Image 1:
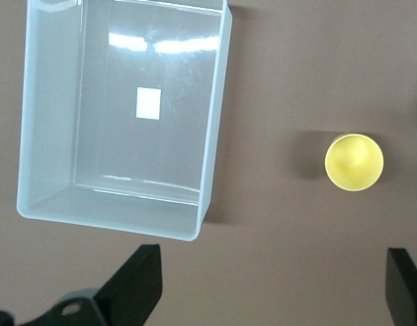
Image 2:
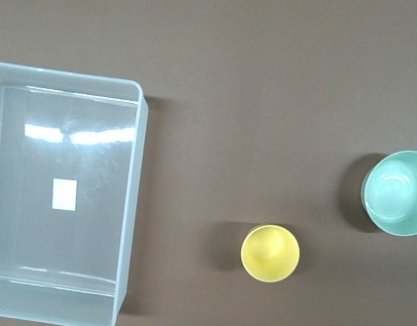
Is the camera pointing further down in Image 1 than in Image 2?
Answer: Yes.
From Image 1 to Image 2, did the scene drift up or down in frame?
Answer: Down.
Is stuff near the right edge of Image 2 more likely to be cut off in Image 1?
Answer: Yes.
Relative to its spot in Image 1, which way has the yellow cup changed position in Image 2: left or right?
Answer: Left.
